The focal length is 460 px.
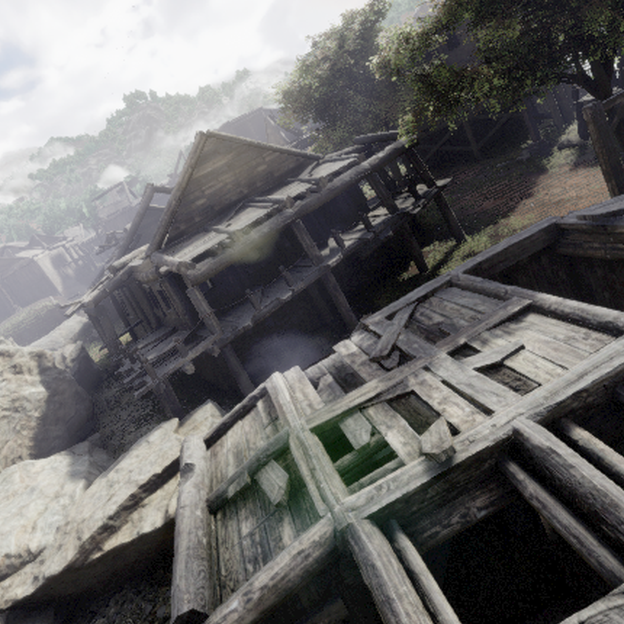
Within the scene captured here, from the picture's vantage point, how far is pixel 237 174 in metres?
17.8

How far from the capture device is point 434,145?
3253 cm

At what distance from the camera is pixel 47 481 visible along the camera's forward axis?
13.4 meters

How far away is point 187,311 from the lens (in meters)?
16.2

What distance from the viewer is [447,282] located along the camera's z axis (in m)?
10.2

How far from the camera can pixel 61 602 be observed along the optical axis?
1034 centimetres

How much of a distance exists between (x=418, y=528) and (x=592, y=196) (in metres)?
18.0

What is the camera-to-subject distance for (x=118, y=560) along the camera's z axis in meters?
10.1

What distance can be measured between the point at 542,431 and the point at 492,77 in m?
14.4

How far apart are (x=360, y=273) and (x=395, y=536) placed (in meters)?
15.9

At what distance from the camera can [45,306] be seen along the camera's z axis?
41.0 metres

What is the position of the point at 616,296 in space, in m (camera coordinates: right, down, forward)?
(6.11, -0.34, 10.15)

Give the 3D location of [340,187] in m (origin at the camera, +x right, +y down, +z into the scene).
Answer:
(0.99, -4.70, 17.48)

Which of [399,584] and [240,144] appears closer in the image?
[399,584]

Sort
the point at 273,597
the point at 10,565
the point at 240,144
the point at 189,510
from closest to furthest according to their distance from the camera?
1. the point at 273,597
2. the point at 189,510
3. the point at 10,565
4. the point at 240,144

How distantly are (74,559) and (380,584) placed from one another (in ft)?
25.8

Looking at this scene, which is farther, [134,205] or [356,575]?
[134,205]

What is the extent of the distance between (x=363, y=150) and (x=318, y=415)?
16316 millimetres

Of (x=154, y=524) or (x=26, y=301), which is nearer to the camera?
(x=154, y=524)

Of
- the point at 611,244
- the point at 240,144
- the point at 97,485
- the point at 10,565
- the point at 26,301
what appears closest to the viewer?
the point at 611,244

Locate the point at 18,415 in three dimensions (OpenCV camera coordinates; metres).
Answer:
(-11.07, 3.88, 16.54)

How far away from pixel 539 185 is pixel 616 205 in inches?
578

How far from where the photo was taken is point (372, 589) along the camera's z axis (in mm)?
4839
